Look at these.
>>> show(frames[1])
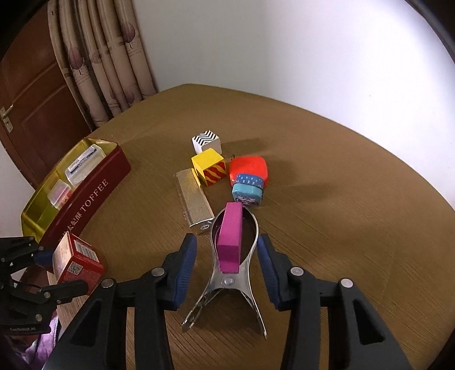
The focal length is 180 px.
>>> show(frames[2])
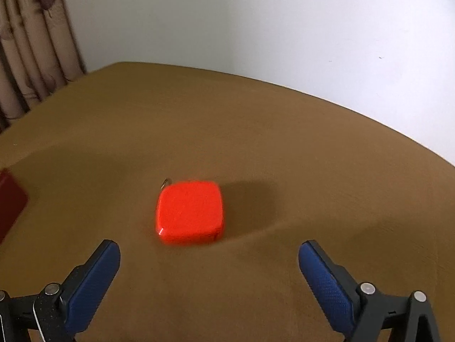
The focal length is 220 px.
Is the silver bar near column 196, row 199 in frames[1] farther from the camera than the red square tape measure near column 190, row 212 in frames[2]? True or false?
True.
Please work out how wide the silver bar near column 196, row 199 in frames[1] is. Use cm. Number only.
2.8
